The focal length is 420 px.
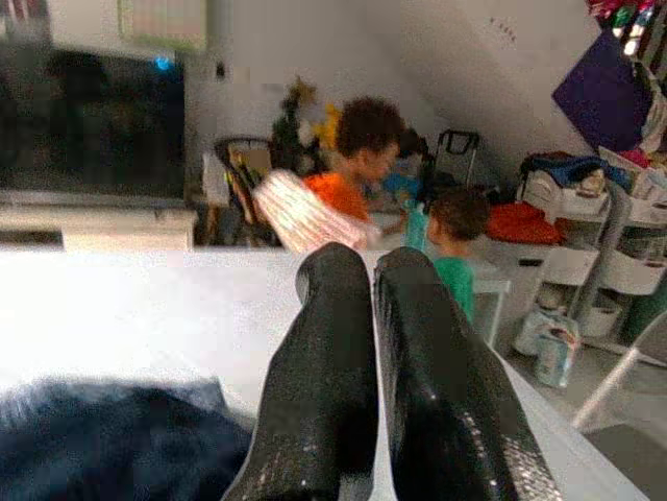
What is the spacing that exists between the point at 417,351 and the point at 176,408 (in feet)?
0.784

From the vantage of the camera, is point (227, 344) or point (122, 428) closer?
point (122, 428)

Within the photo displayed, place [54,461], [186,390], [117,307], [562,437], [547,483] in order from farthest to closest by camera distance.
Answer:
[117,307] > [562,437] > [186,390] > [54,461] > [547,483]

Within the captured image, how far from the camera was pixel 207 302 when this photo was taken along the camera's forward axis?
0.554 meters

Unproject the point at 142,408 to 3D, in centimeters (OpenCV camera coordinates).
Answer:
(-11.2, 9.6, 24.8)

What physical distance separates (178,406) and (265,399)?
0.763 feet

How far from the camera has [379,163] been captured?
3.941 feet

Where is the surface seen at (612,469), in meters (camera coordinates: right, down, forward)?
(0.243, 0.195, 0.370)

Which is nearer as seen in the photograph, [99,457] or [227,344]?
[99,457]

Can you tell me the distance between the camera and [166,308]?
527mm

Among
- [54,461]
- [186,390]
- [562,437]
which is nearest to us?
[54,461]

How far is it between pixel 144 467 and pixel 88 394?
0.256 feet

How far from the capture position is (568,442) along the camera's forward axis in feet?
1.287

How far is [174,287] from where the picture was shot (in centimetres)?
58.5

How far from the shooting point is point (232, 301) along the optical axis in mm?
565

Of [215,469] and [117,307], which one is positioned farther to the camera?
[117,307]

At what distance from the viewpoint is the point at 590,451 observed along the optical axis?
386mm

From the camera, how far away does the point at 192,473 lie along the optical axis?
0.209m

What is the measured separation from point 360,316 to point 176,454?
0.642 ft

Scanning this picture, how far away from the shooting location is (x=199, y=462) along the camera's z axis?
21.7cm

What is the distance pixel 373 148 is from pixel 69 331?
35.03 inches

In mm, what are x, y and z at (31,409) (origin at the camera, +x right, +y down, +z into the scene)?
(-169, 92, 237)

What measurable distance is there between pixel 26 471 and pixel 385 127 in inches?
43.08
